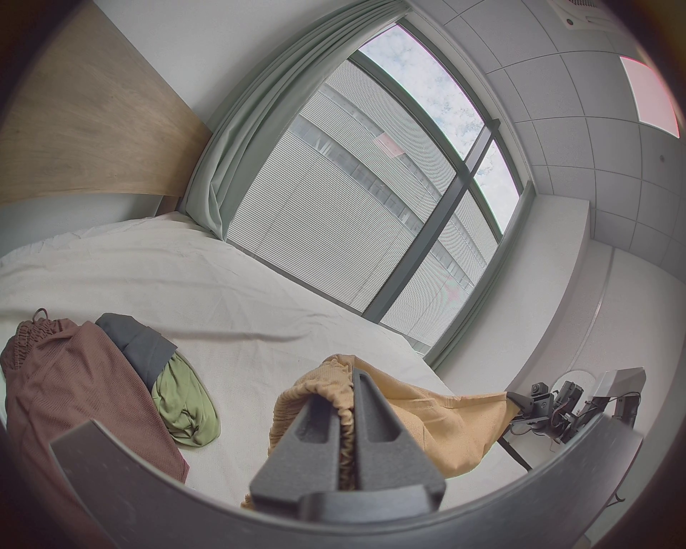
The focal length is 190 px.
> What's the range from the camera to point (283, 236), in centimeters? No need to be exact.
roughly 115cm
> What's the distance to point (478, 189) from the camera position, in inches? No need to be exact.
roughly 60in
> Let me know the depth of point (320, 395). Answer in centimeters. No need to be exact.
roughly 6cm
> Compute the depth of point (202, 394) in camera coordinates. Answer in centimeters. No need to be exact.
roughly 22cm
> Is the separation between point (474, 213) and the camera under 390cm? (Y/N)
Y
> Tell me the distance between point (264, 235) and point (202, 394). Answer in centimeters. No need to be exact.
roughly 102cm
